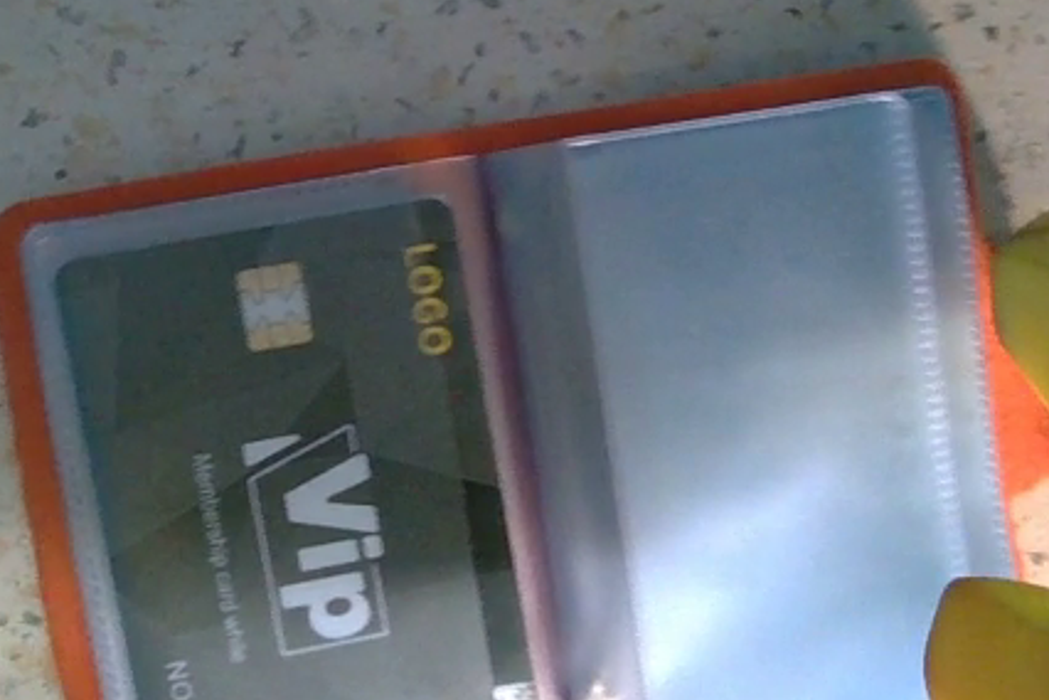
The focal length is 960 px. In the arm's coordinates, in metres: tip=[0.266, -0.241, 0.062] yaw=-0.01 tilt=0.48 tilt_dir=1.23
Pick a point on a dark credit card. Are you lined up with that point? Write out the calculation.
Dark credit card: at (277, 380)
Going straight down, the gripper lands at: (405, 520)
Gap right in the image ≈ -0.017 m
Gap up in the image ≈ 0.020 m
Image right, in the arm's axes = (cos(yaw), sin(yaw)) = (cos(-0.01), sin(-0.01)) = (1.000, -0.010)
Image up, in the arm's axes = (-sin(yaw), cos(yaw)) = (0.010, 1.000)
Move = gap right · image right + gap up · image up = -0.017 · (1.000, -0.010) + 0.020 · (0.010, 1.000) = (-0.017, 0.020) m
Goal = tip + move = (0.266, -0.241) + (-0.017, 0.020) = (0.249, -0.221) m
Length of the move = √((-0.017)² + 0.020²) = 0.026 m
Lined up (within 0.02 m)? 0.026 ≥ 0.02, so no
